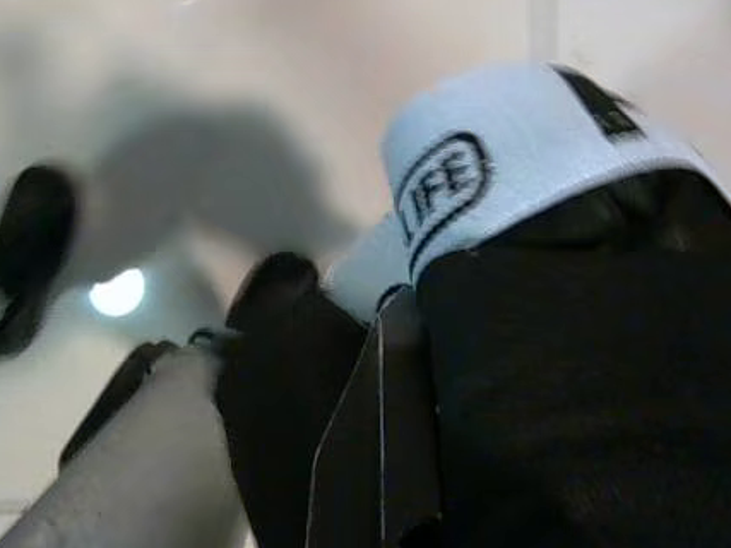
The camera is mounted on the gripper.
Depth of the black garment at pixel <647, 396> from the viewer? (in centimeters) Digits only. Answer: 8.3
Which would the camera see as farther away: the point at <603, 12> or the point at <600, 418>? Answer: point at <603, 12>
Find the depth of the point at <64, 324>. (in centimeters) Digits only. Answer: 70.5
In this picture, how far from the camera is the point at <716, 365>? (in centimeters) Digits only. Answer: 8.5
